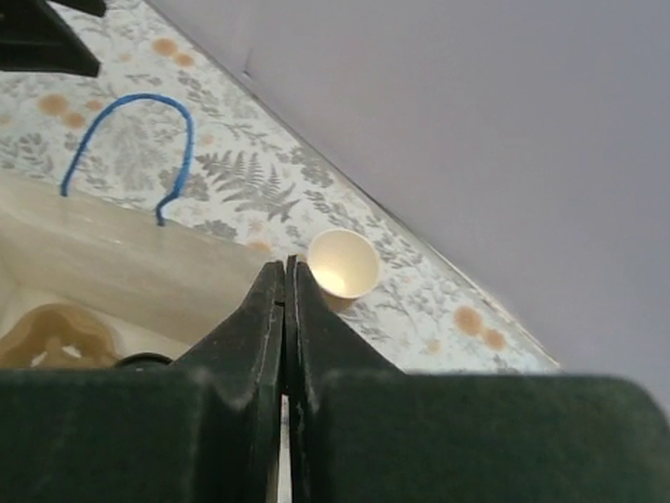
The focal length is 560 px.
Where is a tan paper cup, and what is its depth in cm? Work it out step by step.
Position in the image: (344, 261)
Edge pixels: (328, 231), (361, 296)
Size in pixels = √((361 − 328)² + (296 − 231)²) = 73 px
Actual size ≈ 8.5 cm
Distance = focal length × actual size ÷ size in pixels = 560 × 8.5 ÷ 73 = 65.2 cm
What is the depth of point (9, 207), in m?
0.439
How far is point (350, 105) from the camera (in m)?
0.774
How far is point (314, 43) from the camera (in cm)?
76.0
